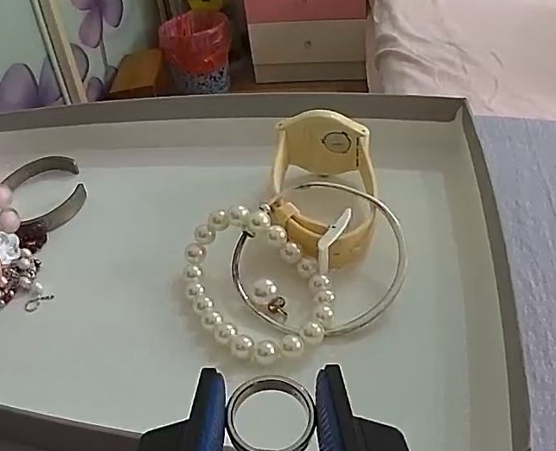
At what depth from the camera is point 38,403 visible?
7.74 inches

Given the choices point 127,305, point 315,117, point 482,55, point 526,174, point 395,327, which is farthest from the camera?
point 482,55

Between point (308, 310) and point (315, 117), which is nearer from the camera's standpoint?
point (308, 310)

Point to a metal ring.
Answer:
(271,420)

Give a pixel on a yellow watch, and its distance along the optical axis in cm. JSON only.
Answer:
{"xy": [324, 166], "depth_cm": 27.2}

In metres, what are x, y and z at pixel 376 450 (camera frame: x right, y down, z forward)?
(0.018, 0.041, 0.090)

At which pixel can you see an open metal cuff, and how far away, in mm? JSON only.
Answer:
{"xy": [44, 191], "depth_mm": 310}

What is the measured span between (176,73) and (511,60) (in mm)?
1203

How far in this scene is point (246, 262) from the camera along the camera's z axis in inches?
9.66

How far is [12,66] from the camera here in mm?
1254

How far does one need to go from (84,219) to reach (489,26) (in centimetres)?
122.5

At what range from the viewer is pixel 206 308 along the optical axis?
0.22 meters

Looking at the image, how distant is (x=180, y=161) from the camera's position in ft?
1.03

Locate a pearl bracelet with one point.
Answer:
(252, 286)

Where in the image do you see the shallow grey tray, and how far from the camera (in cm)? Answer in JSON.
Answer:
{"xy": [498, 243], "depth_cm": 20.0}

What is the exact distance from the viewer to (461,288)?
0.719ft

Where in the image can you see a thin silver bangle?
(360, 277)

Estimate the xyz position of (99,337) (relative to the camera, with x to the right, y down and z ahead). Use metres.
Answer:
(-0.078, 0.048, 0.220)

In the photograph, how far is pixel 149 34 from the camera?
80.84 inches

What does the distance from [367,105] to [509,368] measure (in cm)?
17.7

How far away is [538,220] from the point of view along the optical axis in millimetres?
249

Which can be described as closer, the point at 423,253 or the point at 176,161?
the point at 423,253

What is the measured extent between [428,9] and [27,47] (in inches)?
43.13
